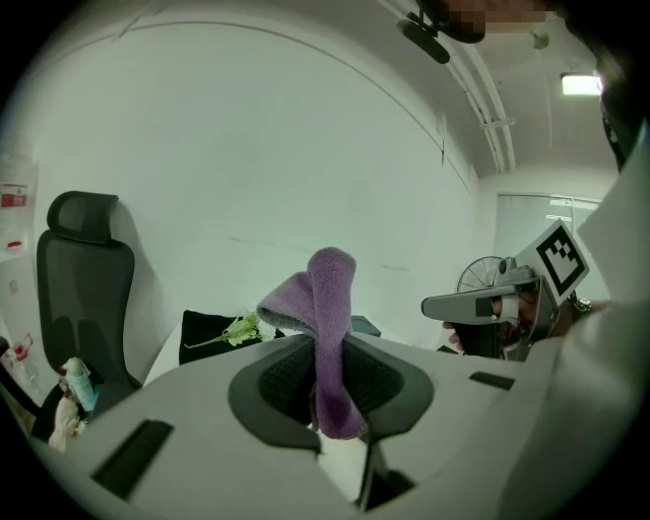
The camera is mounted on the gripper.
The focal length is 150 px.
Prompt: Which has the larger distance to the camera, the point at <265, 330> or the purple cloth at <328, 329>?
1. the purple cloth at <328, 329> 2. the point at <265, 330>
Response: 2. the point at <265, 330>

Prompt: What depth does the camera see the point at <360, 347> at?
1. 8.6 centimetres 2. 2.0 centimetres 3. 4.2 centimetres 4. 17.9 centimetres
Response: 1. 8.6 centimetres

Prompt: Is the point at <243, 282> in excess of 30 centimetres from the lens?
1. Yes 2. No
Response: 1. Yes

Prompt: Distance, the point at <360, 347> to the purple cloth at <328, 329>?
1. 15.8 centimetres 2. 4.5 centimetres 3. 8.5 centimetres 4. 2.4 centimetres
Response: 4. 2.4 centimetres

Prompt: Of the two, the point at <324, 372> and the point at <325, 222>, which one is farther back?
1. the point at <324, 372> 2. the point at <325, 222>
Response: 2. the point at <325, 222>

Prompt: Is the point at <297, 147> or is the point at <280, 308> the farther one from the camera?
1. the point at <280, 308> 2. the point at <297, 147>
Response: 2. the point at <297, 147>

